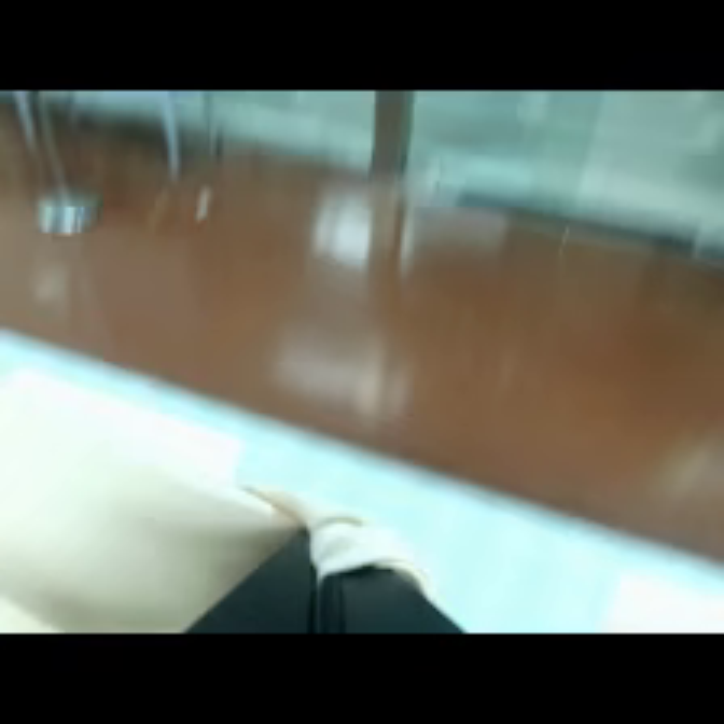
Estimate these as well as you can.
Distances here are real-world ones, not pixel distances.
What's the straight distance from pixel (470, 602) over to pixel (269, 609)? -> 67.8 centimeters.
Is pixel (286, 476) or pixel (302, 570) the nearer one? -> Pixel (302, 570).
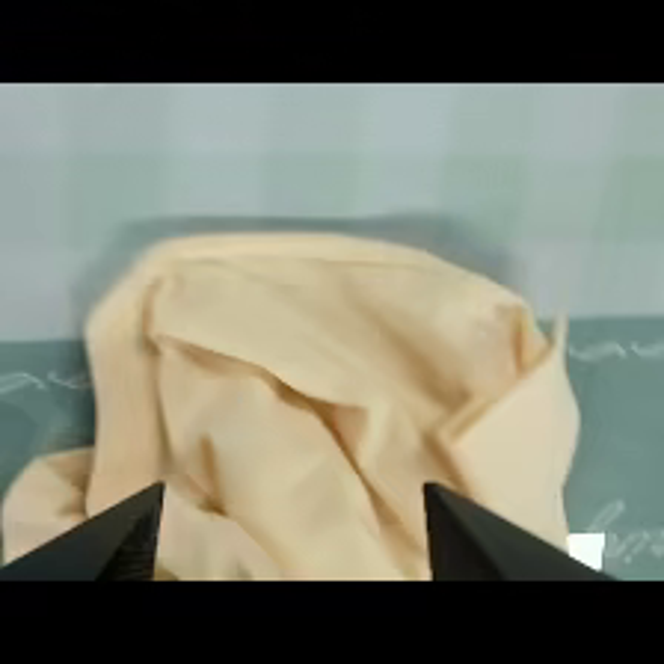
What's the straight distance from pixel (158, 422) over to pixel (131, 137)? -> 12.7 centimeters.
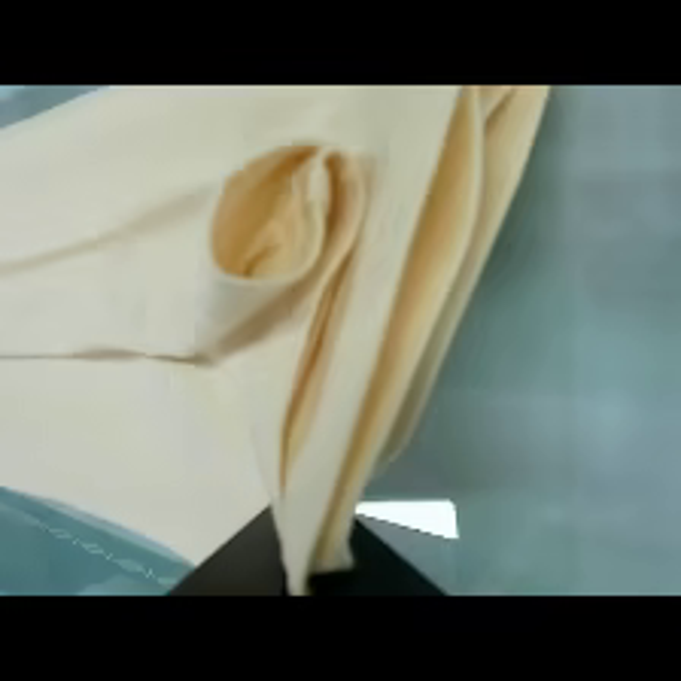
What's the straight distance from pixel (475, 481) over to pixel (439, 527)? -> 2.7 centimeters.
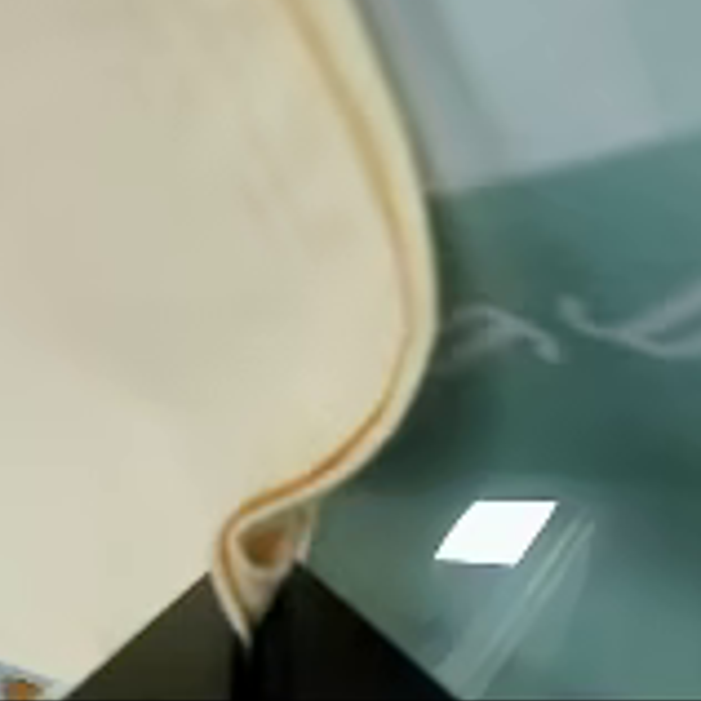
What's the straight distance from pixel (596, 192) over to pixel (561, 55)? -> 1.8 centimeters.
